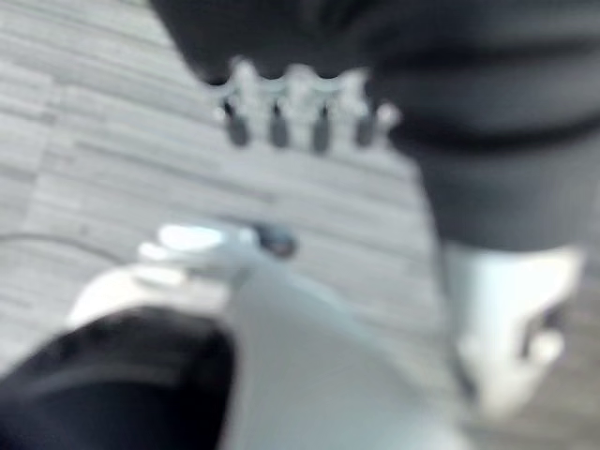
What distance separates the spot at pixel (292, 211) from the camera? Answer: around 591 millimetres
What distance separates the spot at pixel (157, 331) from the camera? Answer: around 152 millimetres
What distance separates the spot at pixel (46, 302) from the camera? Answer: around 580 millimetres
